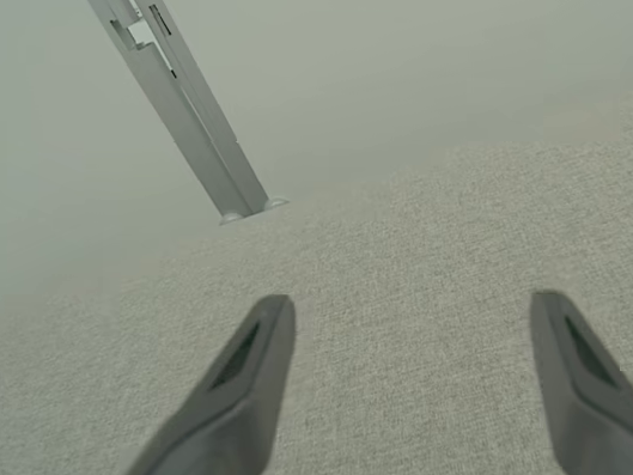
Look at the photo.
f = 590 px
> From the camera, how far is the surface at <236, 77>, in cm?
72.0
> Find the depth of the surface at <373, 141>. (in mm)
746
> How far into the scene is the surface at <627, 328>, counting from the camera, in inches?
8.8
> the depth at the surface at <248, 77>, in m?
0.719
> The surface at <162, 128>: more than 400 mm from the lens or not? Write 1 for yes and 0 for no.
1
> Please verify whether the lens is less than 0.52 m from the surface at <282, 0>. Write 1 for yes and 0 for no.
0
